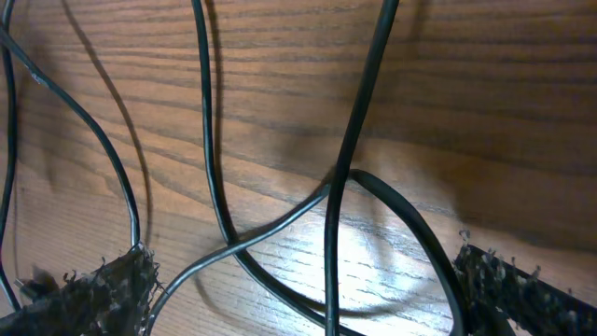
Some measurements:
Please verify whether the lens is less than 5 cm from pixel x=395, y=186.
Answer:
No.
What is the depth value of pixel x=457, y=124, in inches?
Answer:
4.5
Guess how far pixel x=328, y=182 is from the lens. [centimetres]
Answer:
13.6
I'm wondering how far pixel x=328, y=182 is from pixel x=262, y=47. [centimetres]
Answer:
7.1
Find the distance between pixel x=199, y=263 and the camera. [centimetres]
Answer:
16.6
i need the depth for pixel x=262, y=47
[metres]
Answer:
0.144
